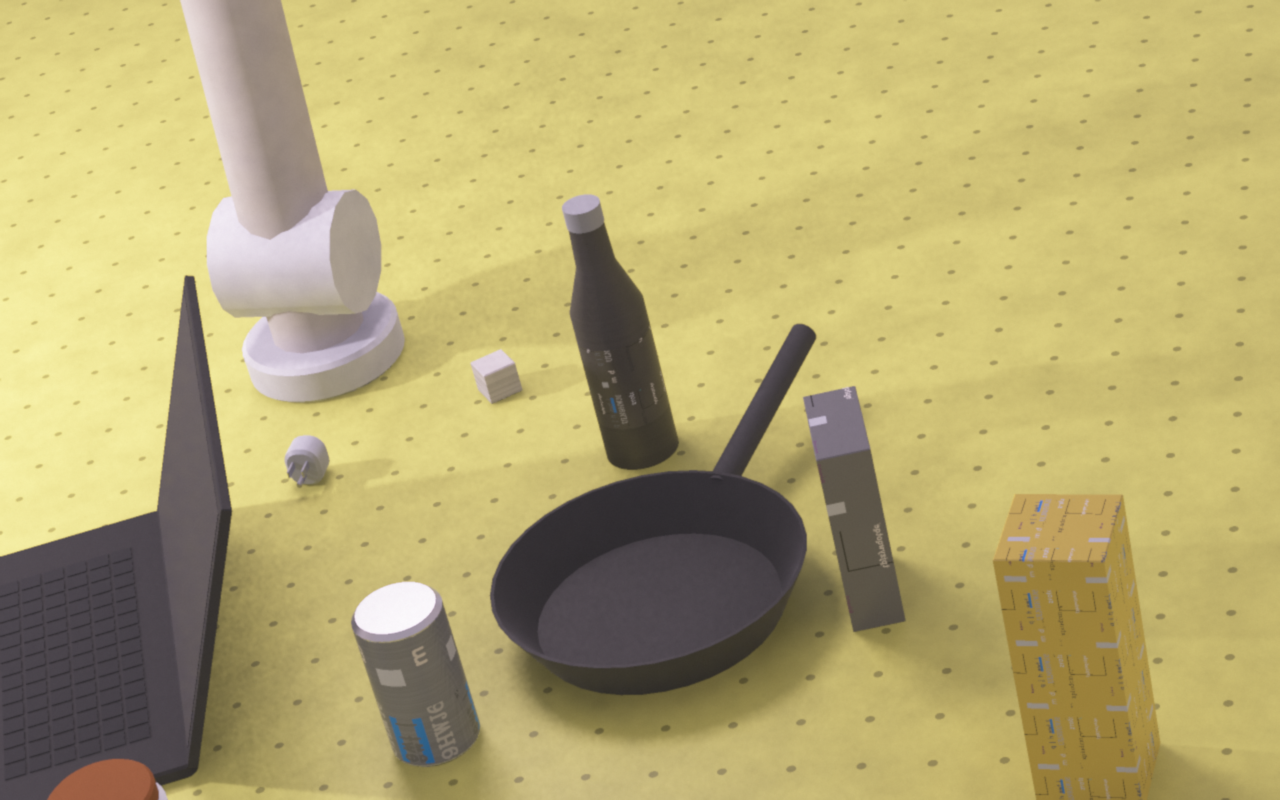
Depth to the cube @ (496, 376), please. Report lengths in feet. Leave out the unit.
8
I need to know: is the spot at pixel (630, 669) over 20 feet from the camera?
No
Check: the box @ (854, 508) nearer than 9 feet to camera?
Yes
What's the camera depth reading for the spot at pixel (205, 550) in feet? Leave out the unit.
7
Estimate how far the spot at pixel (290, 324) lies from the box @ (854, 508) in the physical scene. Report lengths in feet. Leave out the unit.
2
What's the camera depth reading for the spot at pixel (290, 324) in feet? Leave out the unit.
8
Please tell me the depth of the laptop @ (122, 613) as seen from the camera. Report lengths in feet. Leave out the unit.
8
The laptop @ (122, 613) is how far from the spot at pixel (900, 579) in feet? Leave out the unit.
2
